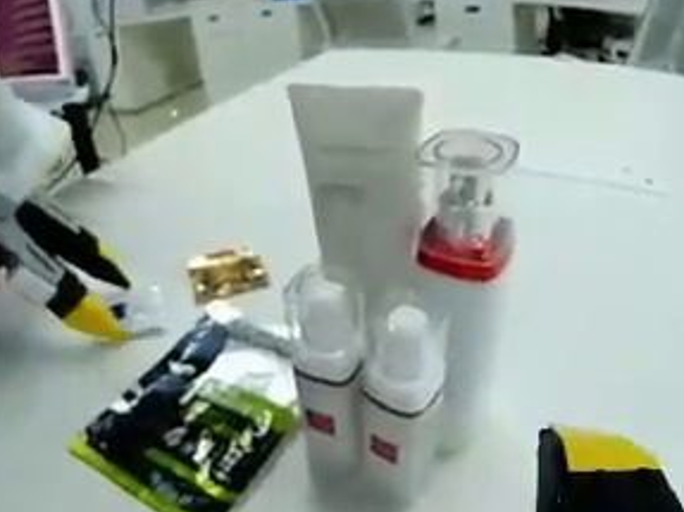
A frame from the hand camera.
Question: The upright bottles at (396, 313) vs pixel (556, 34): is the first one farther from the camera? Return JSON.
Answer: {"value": false}

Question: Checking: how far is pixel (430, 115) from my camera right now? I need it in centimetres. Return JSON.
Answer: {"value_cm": 72.4}

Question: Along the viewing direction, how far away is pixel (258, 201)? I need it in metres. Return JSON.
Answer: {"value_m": 0.541}

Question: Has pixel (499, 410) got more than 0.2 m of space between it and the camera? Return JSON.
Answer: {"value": true}

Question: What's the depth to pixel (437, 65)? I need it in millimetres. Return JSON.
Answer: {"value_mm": 991}

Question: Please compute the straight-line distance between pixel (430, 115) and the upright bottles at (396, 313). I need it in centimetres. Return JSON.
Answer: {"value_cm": 59.3}

